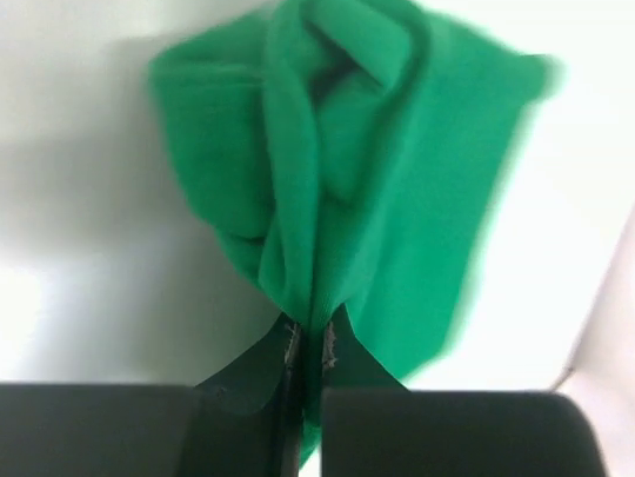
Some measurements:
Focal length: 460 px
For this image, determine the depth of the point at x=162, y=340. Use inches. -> roughly 7.3 in
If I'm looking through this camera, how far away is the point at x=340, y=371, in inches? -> roughly 3.4 in
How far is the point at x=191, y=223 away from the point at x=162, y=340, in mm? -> roughly 49 mm
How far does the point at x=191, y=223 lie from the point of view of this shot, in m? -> roughly 0.176 m
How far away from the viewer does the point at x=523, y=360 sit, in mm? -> roughly 544 mm
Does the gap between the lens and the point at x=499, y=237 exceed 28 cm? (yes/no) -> yes
